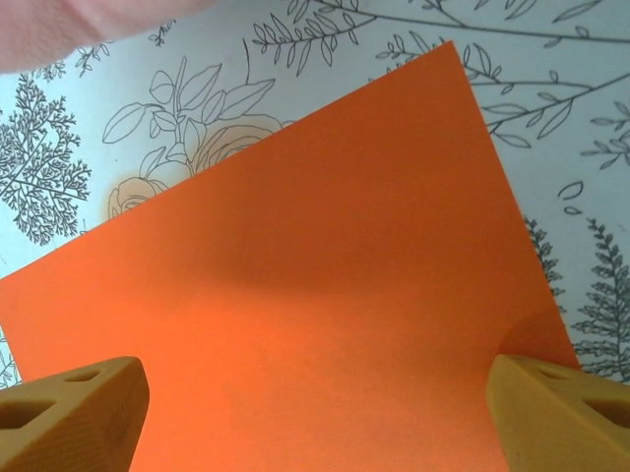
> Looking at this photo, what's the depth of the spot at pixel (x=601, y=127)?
0.080 m
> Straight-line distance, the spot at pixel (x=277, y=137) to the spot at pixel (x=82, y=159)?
0.074 m
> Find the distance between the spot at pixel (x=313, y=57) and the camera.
0.099 m
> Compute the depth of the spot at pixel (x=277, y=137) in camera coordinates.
0.105 m
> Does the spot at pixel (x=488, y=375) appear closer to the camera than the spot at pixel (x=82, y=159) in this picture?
Yep
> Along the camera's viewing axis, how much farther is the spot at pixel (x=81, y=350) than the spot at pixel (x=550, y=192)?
0.060 m
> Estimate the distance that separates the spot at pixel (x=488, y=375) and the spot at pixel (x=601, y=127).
0.061 m
